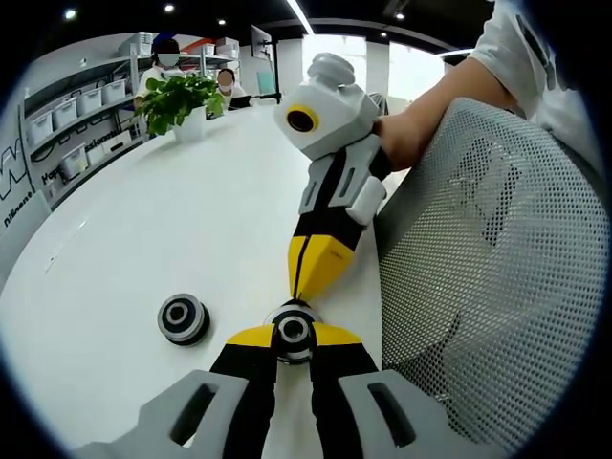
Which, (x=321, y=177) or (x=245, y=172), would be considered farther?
(x=245, y=172)

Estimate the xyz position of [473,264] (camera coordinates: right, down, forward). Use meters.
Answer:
(0.138, 0.025, 0.117)

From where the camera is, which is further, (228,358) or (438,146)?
(438,146)

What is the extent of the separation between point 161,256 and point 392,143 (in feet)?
0.90

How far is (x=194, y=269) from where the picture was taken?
0.18 meters

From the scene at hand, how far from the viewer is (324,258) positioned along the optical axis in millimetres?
126

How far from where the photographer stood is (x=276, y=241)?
21.2cm

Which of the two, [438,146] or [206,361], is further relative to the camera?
[438,146]

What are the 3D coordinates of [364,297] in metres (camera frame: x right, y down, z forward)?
(0.053, 0.055, 0.159)

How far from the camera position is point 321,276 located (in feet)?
0.42

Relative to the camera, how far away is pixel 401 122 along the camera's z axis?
167 millimetres

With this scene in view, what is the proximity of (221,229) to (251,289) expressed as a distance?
96 mm

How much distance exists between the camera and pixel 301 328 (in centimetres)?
12.1

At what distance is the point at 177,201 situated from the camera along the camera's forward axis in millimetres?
286

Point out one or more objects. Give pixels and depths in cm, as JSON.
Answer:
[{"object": "wheel", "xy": [292, 328], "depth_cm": 12.4}]

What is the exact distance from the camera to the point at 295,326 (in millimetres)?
124

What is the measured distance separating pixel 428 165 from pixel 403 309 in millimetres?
152

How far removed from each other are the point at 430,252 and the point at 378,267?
56mm
